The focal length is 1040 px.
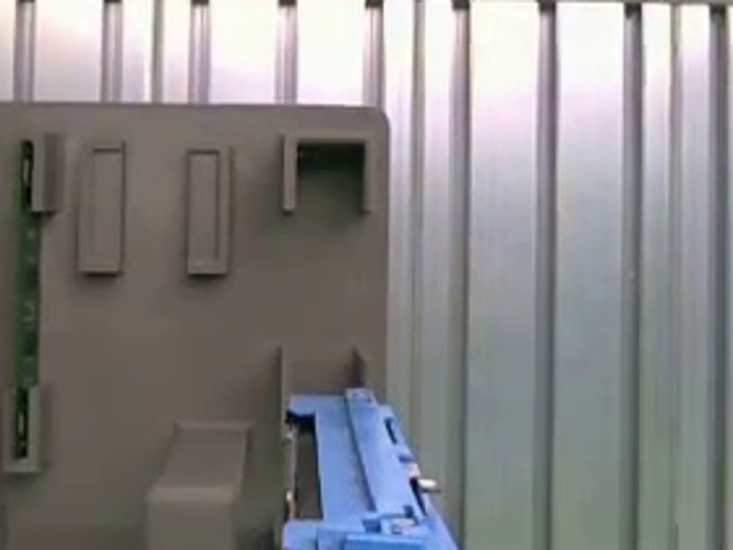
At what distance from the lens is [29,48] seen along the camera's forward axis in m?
0.451

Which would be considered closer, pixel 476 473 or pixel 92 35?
pixel 92 35

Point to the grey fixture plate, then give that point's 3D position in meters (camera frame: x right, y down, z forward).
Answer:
[144, 303], at (-0.098, 0.012, 0.452)

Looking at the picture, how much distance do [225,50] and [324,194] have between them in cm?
7.9

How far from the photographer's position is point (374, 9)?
1.523ft

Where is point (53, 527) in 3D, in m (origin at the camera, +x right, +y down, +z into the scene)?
(-0.138, 0.111, 0.457)

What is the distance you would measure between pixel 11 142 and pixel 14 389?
0.350 ft

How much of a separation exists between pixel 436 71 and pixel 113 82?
14.6cm

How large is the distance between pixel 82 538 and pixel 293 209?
176mm

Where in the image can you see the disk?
[353,462]

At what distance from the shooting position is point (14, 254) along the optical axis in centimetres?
44.6

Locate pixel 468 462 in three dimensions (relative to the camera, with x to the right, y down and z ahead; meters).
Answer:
(0.045, 0.084, 0.480)

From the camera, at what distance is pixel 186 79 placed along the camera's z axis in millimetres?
455

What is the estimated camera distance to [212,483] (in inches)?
13.36

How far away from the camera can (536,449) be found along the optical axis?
0.482 metres

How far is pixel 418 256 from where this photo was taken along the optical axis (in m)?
0.471

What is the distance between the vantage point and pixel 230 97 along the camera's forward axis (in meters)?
0.458
